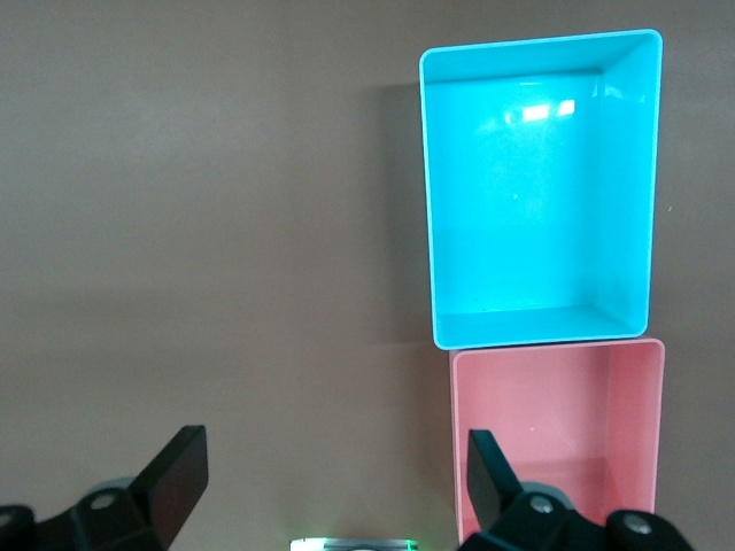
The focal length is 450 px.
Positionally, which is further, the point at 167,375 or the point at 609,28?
the point at 167,375

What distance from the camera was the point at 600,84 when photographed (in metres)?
0.53

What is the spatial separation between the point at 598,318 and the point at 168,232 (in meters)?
0.56

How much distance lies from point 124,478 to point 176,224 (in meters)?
0.39

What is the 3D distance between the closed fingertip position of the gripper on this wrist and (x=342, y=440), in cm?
50.7

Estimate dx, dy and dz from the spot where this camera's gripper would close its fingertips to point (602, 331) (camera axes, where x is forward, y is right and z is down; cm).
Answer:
(34.4, 27.8, 0.2)

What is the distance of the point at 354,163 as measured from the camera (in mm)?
563

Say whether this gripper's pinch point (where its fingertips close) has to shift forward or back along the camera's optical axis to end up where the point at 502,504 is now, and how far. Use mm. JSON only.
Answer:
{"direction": "back", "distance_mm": 51}

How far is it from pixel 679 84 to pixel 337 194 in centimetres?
43.8

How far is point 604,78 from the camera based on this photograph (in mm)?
527

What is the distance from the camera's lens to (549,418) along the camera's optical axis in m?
0.62

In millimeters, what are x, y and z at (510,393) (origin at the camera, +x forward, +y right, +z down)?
(614, 194, 160)

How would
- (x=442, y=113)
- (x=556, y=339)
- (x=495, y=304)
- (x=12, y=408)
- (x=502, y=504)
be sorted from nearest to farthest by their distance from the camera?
1. (x=502, y=504)
2. (x=556, y=339)
3. (x=442, y=113)
4. (x=495, y=304)
5. (x=12, y=408)

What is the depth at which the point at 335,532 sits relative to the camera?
0.67 metres

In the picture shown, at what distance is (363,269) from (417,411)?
0.22m

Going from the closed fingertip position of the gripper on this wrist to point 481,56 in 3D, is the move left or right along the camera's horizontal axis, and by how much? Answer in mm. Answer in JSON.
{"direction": "right", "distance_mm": 127}

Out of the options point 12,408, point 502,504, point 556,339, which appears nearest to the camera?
point 502,504

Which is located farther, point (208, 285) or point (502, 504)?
point (208, 285)

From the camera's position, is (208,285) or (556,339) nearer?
(556,339)

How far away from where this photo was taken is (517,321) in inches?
21.78

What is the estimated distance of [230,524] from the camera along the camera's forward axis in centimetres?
67.2

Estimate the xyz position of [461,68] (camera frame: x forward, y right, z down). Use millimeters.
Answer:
(495, 101, -234)

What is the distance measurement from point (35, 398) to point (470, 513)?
0.64 m

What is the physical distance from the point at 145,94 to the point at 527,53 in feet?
1.50

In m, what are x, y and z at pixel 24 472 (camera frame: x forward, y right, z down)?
(0.663, -0.520, 0.293)

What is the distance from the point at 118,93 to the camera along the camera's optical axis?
1.816 ft

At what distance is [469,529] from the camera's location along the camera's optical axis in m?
0.60
